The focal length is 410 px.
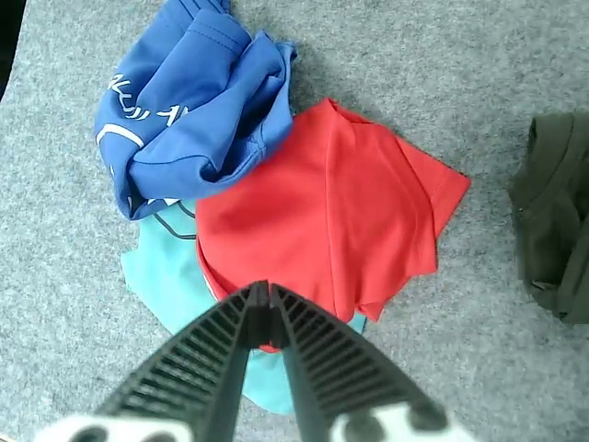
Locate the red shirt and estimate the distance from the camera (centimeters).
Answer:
(323,212), 23.2 centimeters

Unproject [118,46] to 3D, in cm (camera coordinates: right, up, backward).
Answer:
(-14.6, 14.7, -34.9)

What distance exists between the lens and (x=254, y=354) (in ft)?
0.891

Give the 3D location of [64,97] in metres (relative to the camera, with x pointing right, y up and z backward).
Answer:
(-0.196, 0.108, -0.359)

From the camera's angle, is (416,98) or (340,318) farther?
(416,98)

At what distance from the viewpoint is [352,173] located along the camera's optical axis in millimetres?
247

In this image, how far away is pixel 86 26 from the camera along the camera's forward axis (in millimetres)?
359

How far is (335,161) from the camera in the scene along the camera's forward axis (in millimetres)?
246

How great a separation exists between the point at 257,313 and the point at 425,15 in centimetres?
26.0

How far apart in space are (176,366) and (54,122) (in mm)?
344

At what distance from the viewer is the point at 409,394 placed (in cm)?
8.2

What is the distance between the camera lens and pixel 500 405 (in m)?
0.261

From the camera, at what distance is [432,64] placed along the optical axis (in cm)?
28.4

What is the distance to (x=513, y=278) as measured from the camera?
0.866 feet

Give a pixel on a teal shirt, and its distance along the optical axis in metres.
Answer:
(171, 276), 0.275 metres

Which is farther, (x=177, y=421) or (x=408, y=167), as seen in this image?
(x=408, y=167)

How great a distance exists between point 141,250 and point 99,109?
96mm

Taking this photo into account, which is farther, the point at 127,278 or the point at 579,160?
the point at 127,278

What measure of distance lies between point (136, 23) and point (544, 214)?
0.336m

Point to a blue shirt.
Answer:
(193, 101)
